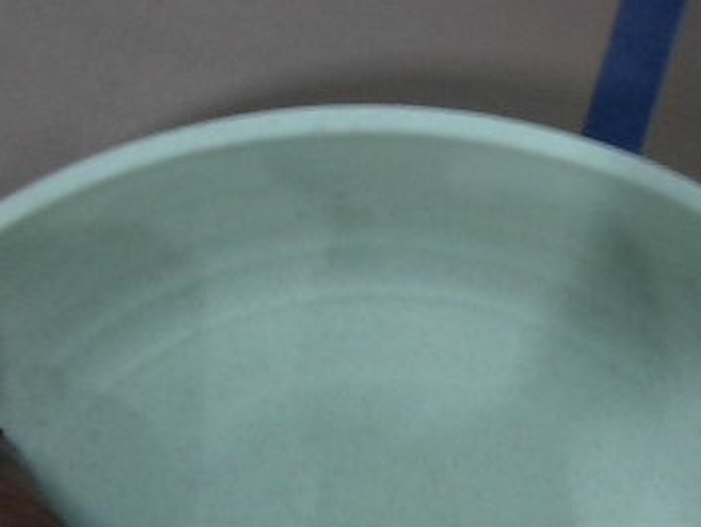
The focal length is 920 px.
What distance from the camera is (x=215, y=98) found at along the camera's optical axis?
14.3 centimetres

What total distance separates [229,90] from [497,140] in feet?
0.15

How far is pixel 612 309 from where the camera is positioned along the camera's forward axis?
138mm

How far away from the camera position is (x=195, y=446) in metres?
0.15

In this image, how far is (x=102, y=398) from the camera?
15.0cm

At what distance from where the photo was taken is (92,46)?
0.14m

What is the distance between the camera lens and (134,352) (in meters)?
0.15

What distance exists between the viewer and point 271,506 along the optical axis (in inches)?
6.09

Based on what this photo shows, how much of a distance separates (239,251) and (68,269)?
2.4 centimetres

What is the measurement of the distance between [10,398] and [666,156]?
10.9 centimetres

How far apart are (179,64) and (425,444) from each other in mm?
71

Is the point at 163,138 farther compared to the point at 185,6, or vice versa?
the point at 185,6

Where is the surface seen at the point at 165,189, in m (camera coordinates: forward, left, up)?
(0.126, 0.024, 0.010)

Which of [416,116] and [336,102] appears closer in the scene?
[416,116]

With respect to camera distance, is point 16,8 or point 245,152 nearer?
point 245,152

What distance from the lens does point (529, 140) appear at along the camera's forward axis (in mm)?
118

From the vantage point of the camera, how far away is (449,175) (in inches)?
4.95

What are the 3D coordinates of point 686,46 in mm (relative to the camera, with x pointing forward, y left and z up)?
(138, -51, 33)

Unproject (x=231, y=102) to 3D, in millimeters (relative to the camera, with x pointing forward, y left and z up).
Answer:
(143, 18, 24)

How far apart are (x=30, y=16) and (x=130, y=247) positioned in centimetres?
3.8
